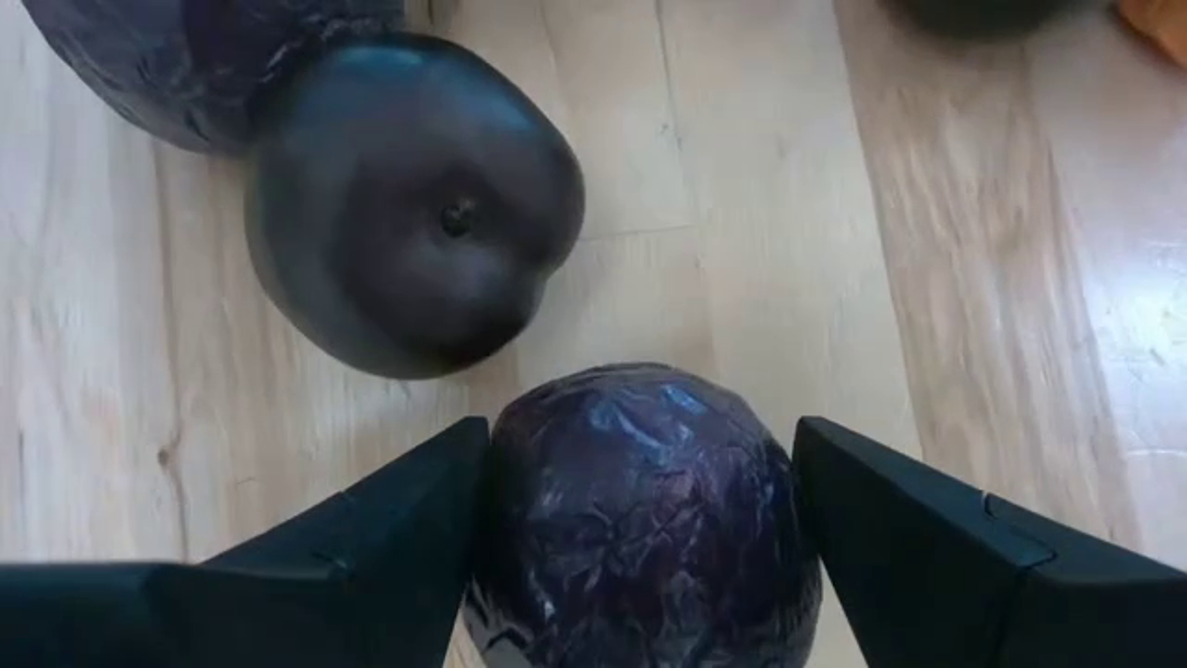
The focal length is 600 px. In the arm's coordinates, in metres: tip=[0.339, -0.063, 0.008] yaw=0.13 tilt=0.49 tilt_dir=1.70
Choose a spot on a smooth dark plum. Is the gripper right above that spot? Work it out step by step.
Smooth dark plum: pixel (410, 201)
Spot straight below the gripper: (652, 444)
Gap right in the picture ≈ -0.037 m
Gap up in the picture ≈ 0.035 m
Picture right, in the arm's axes = (cos(yaw), sin(yaw)) = (cos(0.13), sin(0.13)) = (0.992, 0.130)
Picture up, in the arm's axes = (-sin(yaw), cos(yaw)) = (-0.130, 0.992)
Move = gap right × picture right + gap up × picture up = -0.037 × (0.992, 0.130) + 0.035 × (-0.130, 0.992) = (-0.041, 0.030) m
Target = tip + move = (0.339, -0.063) + (-0.041, 0.030) = (0.298, -0.033) m
Length of the move = √((-0.041)² + 0.030²) = 0.051 m
Lined up (within 0.02 m)? 0.051 ≥ 0.02, so no
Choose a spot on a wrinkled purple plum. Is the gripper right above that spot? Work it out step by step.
Wrinkled purple plum: pixel (646, 511)
Spot straight below the gripper: (652, 444)
Gap right in the picture ≈ -0.003 m
Gap up in the picture ≈ -0.009 m
Picture right, in the arm's axes = (cos(yaw), sin(yaw)) = (cos(0.13), sin(0.13)) = (0.992, 0.130)
Picture up, in the arm's axes = (-sin(yaw), cos(yaw)) = (-0.130, 0.992)
Move = gap right × picture right + gap up × picture up = -0.003 × (0.992, 0.130) + (-0.009) × (-0.130, 0.992) = (-0.002, -0.009) m
Target = tip + move = (0.339, -0.063) + (-0.002, -0.009) = (0.337, -0.072) m
Length of the move = √((-0.002)² + (-0.009)²) = 0.009 m
Lined up (within 0.02 m)? 0.009 < 0.02, so yes
